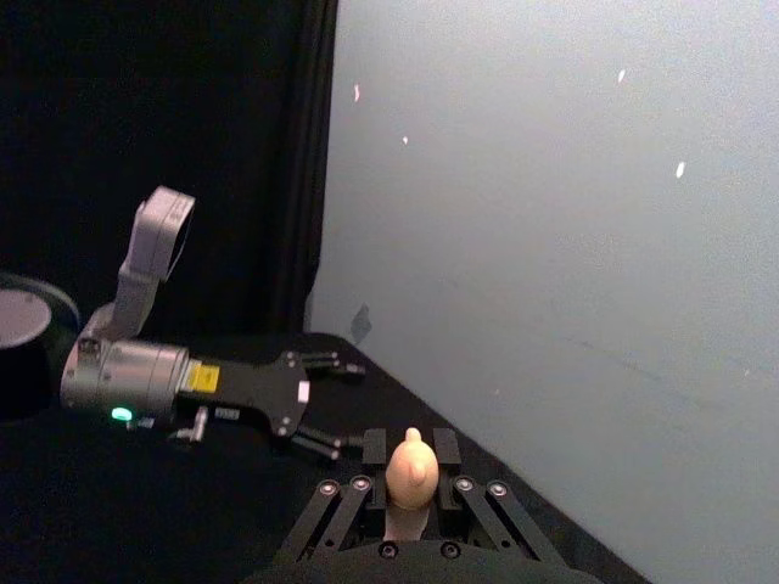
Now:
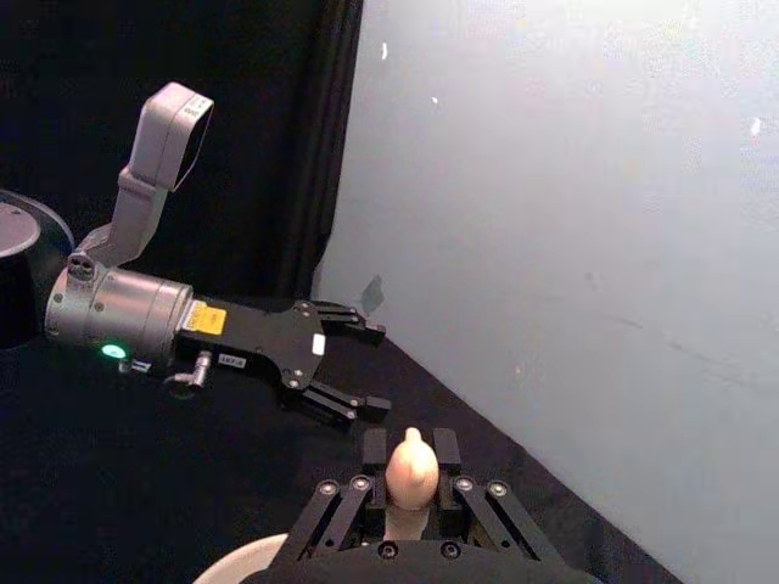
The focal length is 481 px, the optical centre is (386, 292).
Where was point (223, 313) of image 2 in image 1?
[216, 371]
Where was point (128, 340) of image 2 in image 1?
[134, 403]
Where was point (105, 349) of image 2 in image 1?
[114, 413]
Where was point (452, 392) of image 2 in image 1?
[439, 414]
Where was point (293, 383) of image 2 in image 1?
[282, 431]
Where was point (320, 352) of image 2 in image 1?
[305, 399]
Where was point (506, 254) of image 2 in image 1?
[479, 284]
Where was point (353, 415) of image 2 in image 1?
[337, 455]
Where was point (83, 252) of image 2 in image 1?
[90, 332]
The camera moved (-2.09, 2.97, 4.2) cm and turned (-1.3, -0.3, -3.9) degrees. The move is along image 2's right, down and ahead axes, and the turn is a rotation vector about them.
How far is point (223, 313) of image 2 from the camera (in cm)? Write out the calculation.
Match in image 1: (216, 371)
Lens distortion: small
With the camera's turn undone = (216, 371) rotated by (1.3, 0.3, 3.9) degrees = (215, 348)
Parallax in y = 348 - 313 = 35 px
Pixels from centre = 348 - 292 = 56 px
Depth = (focal length * move down - pixels from centre * move ahead) / parallax = (481 * 2.97 - 56 * 4.2) / 35 = (1428.57 - 235.2) / 35 = 1193.37 / 35 = 34.1 cm
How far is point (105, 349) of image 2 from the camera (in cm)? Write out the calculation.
Match in image 1: (114, 413)
Lens distortion: small
With the camera's turn undone = (114, 413) rotated by (1.3, 0.3, 3.9) degrees = (111, 383)
Parallax in y = 383 - 349 = 34 px
Pixels from centre = 383 - 292 = 91 px
Depth = (focal length * move down - pixels from centre * move ahead) / parallax = (481 * 2.97 - 91 * 4.2) / 34 = (1428.57 - 382.2) / 34 = 1046.37 / 34 = 30.8 cm
